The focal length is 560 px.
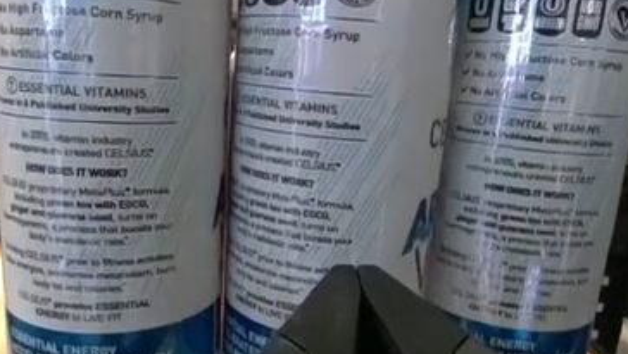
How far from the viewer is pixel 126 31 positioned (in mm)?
123

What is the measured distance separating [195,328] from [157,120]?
0.058 metres

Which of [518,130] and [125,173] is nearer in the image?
[125,173]

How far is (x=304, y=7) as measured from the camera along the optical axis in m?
0.132

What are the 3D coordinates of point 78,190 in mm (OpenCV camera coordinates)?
(-55, 3, 129)

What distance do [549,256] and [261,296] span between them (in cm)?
8.3

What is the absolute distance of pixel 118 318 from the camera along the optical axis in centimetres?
13.7

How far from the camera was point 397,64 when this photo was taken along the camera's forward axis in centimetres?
13.5

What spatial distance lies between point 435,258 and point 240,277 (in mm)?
61

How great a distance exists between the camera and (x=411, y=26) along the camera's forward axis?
0.439 ft

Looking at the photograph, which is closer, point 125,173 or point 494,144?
point 125,173

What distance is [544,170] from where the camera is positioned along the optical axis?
6.10 inches

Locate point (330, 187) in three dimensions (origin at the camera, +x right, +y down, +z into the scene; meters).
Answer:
(0.004, 0.003, 0.139)

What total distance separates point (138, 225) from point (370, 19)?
7.3 cm

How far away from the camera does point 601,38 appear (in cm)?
14.5

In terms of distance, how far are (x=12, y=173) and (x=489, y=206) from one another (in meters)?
0.127

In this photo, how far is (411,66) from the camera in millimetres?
136

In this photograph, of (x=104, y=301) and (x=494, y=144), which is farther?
(x=494, y=144)

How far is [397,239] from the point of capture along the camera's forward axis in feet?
0.481

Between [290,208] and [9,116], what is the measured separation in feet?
0.230

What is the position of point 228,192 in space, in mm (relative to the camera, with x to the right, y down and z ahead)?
(-24, 4, 158)
